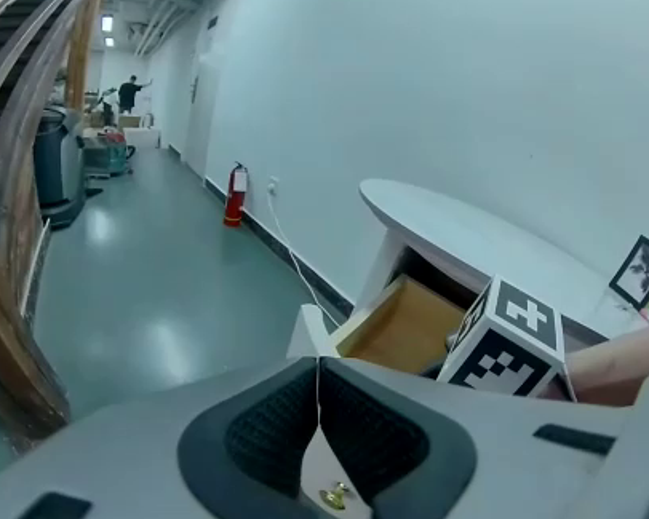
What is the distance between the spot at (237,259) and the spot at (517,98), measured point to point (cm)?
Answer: 157.1
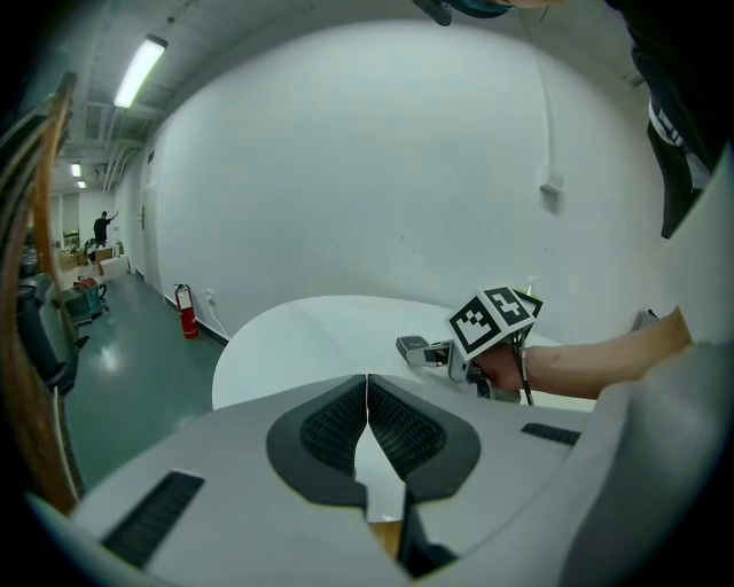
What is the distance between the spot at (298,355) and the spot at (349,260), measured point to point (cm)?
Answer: 47.2
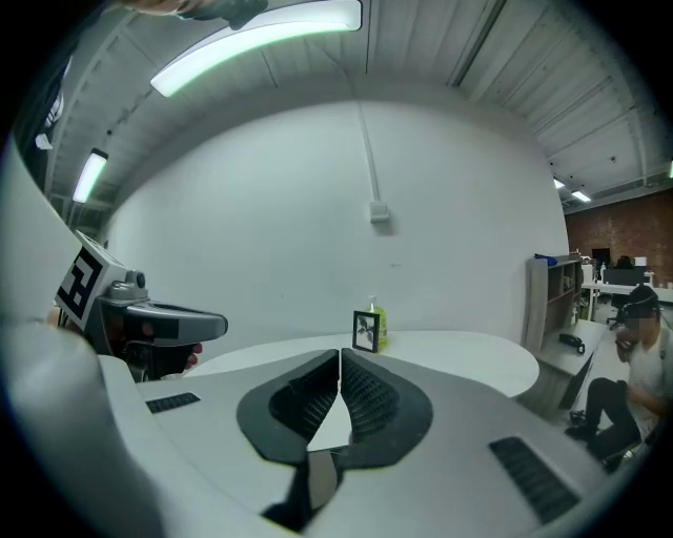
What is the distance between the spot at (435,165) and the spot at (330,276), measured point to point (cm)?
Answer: 87.2
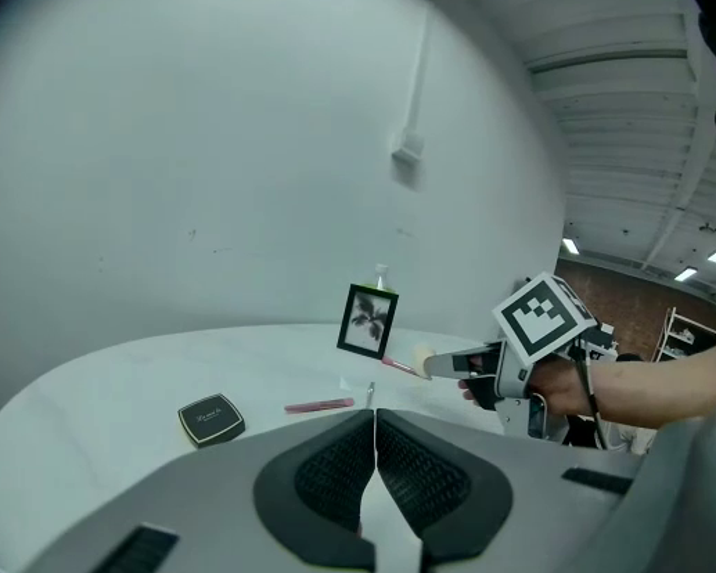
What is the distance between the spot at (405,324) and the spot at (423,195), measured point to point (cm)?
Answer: 46.9
